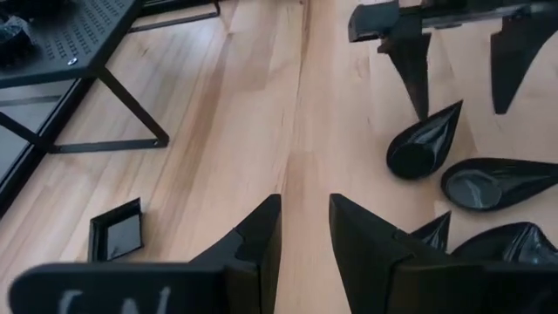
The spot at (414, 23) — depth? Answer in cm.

21.9

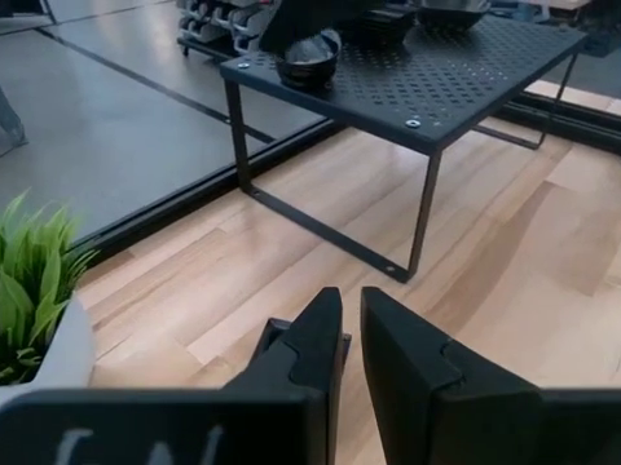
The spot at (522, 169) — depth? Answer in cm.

48.7

